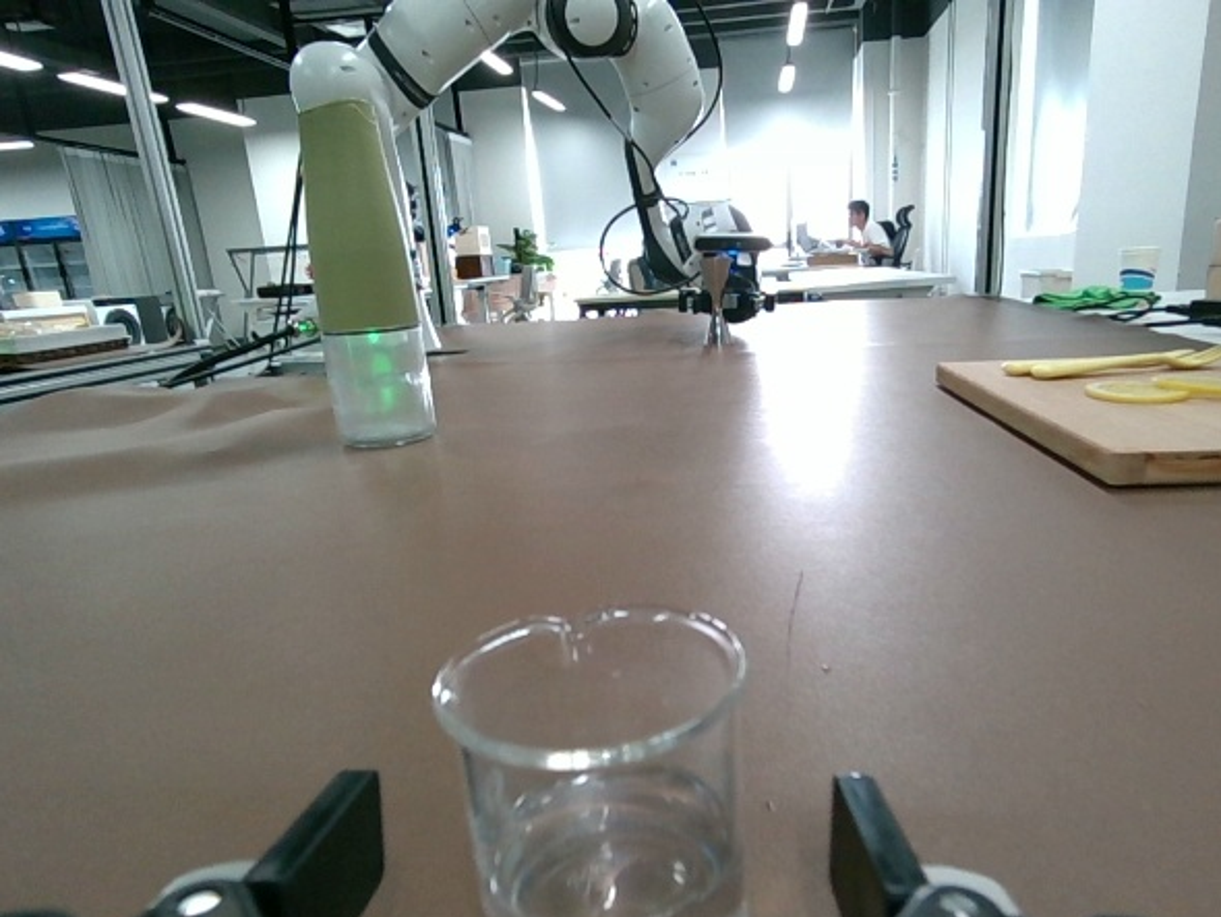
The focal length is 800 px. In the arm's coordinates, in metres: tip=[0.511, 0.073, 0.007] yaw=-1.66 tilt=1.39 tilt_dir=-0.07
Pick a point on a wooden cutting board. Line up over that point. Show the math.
Wooden cutting board: at (1193, 439)
Where the gripper would land: (621, 846)
Error right in the image ≈ 0.277 m
Error up in the image ≈ 0.249 m
Image right, in the arm's axes = (cos(yaw), sin(yaw)) = (cos(-1.66), sin(-1.66)) = (-0.089, -0.996)
Image up, in the arm's axes = (-sin(yaw), cos(yaw)) = (0.996, -0.089)
Move = error right × image right + error up × image up = 0.277 × (-0.089, -0.996) + 0.249 × (0.996, -0.089) = (0.223, -0.298) m
New position = tip + move = (0.511, 0.073) + (0.223, -0.298) = (0.734, -0.225) m
Length of the move = √(0.223² + (-0.298)²) = 0.372 m
Lined up before moving (within 0.02 m)? 0.372 ≥ 0.02, so no
